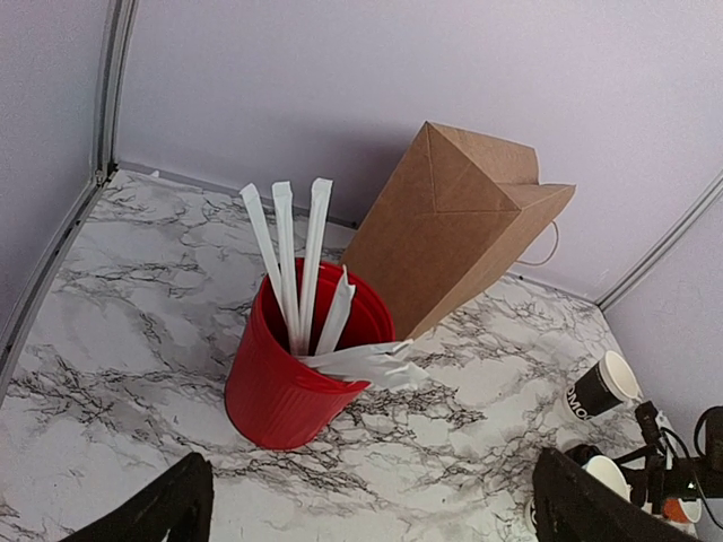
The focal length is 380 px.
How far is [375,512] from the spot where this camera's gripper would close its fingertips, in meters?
0.291

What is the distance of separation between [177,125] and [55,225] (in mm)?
225

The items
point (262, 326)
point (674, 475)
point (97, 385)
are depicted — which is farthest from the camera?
point (674, 475)

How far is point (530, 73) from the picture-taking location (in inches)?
18.90

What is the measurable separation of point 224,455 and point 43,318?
0.234 m

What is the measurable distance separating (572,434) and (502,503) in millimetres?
216

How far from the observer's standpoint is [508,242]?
0.364 metres

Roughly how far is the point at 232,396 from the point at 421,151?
277 mm

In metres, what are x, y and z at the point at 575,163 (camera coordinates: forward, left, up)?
(0.606, -0.378, 0.211)

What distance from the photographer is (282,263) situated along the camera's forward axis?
26.7 cm

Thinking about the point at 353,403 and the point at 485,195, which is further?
the point at 353,403

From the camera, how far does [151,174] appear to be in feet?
1.645

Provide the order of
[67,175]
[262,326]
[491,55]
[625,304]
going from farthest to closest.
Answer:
[625,304] → [491,55] → [67,175] → [262,326]

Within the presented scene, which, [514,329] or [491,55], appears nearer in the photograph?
[491,55]

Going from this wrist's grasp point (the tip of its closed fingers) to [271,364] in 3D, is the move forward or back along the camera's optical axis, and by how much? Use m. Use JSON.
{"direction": "forward", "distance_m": 0.149}

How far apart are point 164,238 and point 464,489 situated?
18.57 inches

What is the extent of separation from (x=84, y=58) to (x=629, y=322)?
1244 millimetres

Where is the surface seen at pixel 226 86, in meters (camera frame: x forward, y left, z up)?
(0.449, 0.192, 0.260)

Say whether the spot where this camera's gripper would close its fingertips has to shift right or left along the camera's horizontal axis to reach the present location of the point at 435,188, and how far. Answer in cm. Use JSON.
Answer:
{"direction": "right", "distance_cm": 5.9}

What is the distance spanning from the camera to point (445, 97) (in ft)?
1.647

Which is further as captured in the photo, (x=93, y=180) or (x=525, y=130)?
(x=525, y=130)

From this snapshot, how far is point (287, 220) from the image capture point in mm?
259

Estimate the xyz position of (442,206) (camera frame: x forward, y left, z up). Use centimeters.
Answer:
(33.1, -6.6, 6.4)

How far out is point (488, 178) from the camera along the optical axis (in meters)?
0.294

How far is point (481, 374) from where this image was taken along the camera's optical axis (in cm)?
52.4

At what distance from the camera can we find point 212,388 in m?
0.342

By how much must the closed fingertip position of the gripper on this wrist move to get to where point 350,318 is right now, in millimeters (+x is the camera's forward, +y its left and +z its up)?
(229, 16, 19)
